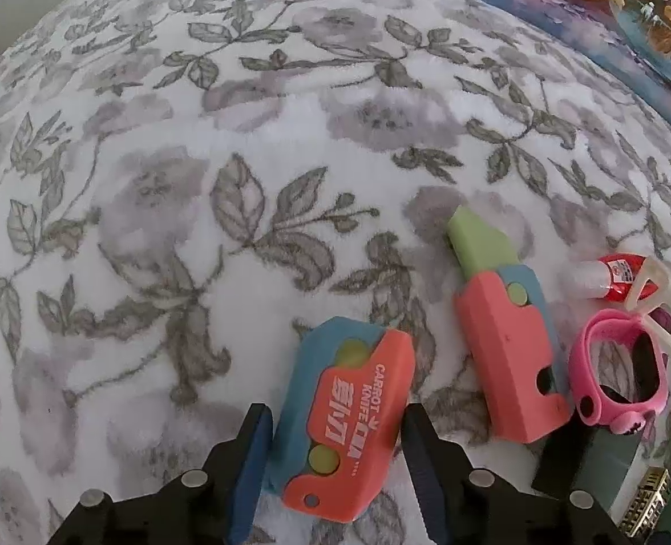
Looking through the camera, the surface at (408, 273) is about 14.9 cm away.
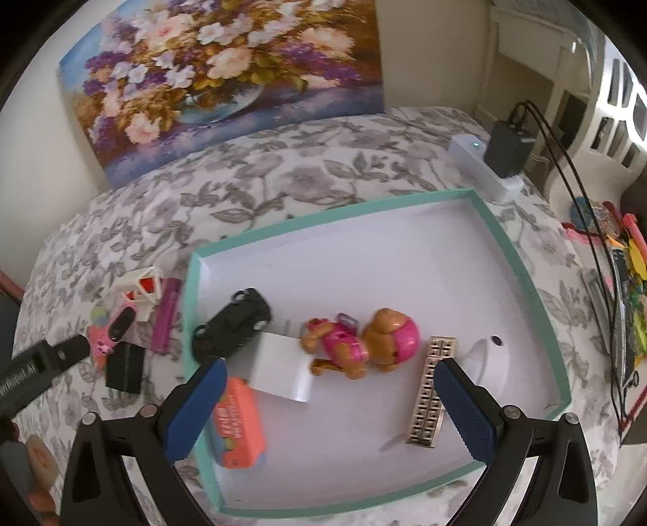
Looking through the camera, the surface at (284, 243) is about 23.3 cm away.
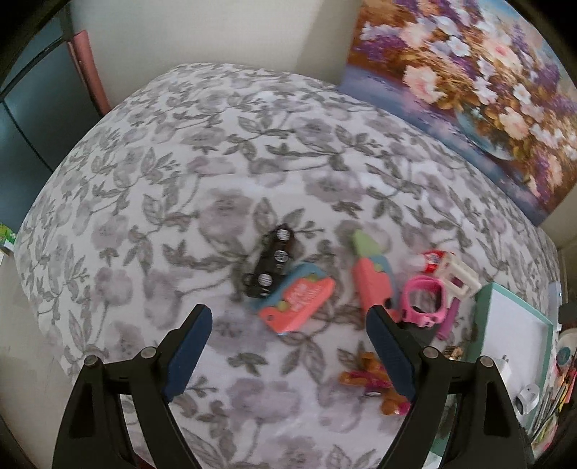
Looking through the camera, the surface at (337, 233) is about 23.8 cm away.
